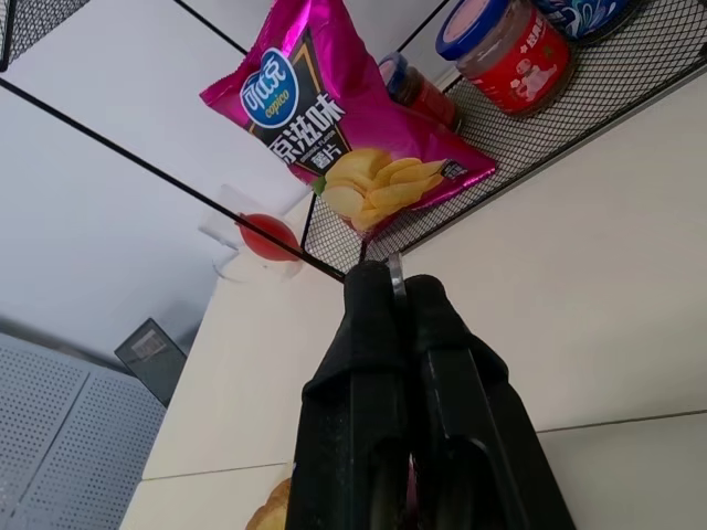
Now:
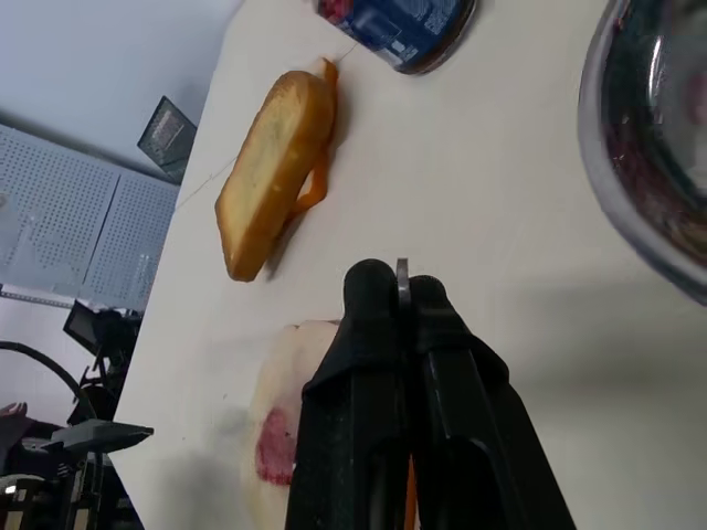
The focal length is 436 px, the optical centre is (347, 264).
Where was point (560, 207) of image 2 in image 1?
out of view
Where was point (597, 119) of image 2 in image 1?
out of view
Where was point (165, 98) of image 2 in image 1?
[150, 320]
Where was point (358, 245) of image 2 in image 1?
out of view
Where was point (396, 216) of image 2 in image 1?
out of view
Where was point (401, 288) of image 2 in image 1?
on the gripper
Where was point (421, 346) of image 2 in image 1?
on the gripper
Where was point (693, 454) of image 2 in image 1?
out of view
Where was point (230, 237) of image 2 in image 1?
out of view
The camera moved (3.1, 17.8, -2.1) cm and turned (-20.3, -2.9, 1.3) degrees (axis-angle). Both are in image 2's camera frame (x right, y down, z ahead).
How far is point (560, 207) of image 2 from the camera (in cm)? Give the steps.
In image 1: out of view, so can't triangulate
Depth ≈ 13.9 cm
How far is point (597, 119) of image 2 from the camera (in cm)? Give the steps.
In image 1: out of view, so can't triangulate
Depth ≈ 11.7 cm
